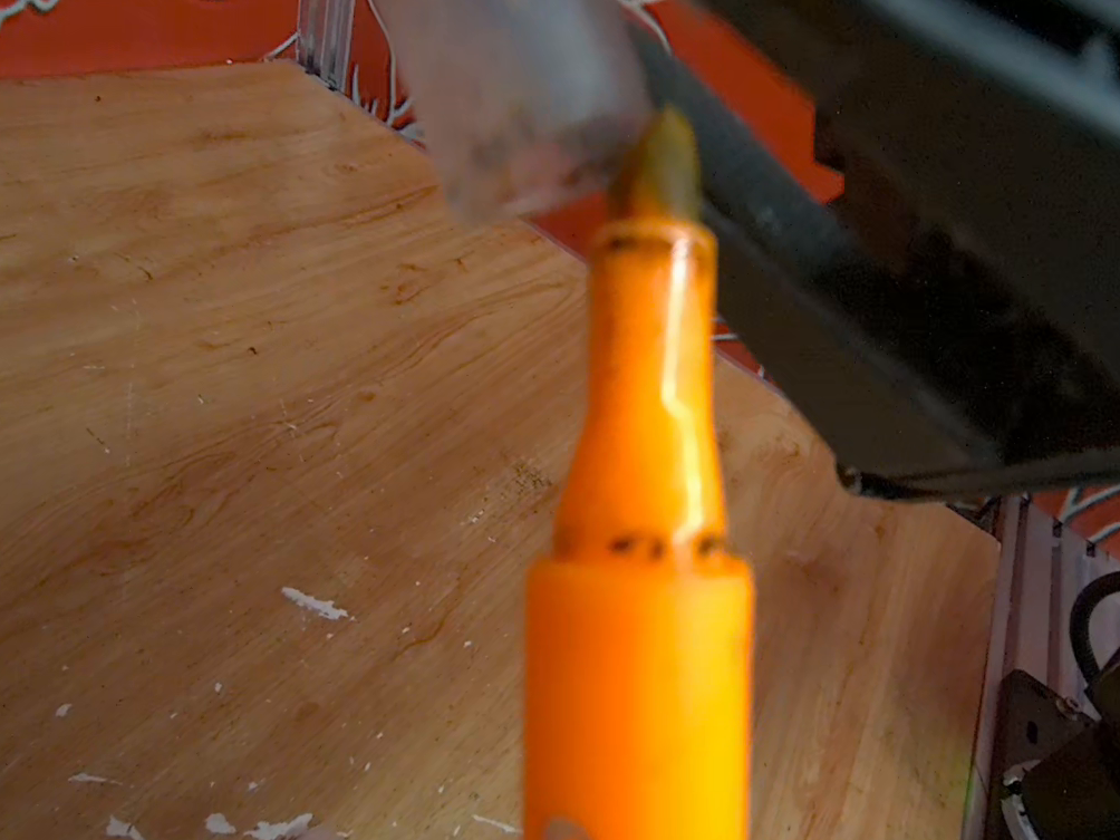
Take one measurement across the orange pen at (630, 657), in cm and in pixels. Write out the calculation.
True span ≈ 1.5 cm
Edges: (526, 655), (750, 661)
Span in the image = sqrt((750 - 526)^2 + (661 - 655)^2) = 224 px
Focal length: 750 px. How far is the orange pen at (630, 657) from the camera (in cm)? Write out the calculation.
Distance = focal length * true span / span in the image = 750 * 1.5 / 224 = 5.0 cm
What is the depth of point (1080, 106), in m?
0.05
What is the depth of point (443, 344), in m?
0.47
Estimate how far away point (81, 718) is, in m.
0.26
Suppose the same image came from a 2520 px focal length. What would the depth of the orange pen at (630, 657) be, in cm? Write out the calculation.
Distance = focal length * true span / span in the image = 2520 * 1.5 / 224 = 16.9 cm
